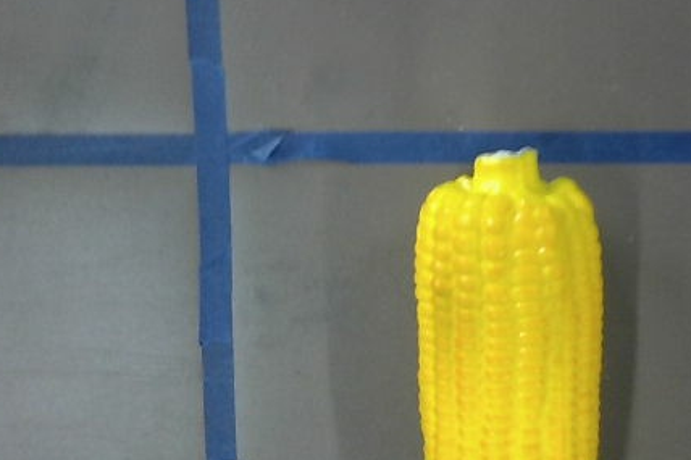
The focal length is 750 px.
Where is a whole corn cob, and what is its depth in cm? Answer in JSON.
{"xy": [507, 241], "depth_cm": 18.7}
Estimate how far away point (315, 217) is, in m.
0.23
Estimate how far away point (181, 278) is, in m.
0.23
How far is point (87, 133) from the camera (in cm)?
22.9
